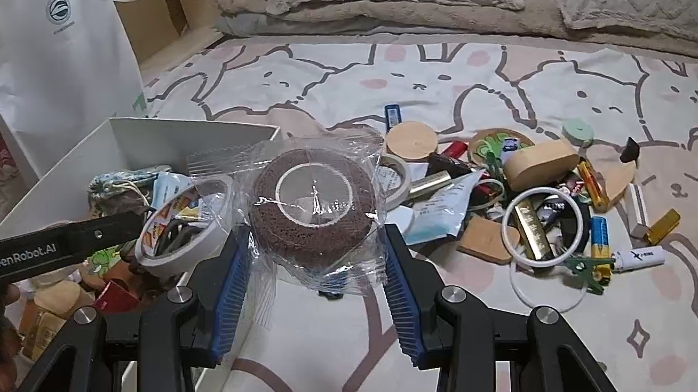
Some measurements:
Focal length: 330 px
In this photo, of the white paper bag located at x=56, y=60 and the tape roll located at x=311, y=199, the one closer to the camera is the tape roll.
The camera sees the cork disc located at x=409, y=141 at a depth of 405 millimetres.
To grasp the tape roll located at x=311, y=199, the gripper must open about 46 millimetres.
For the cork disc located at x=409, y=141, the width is 66 millimetres.
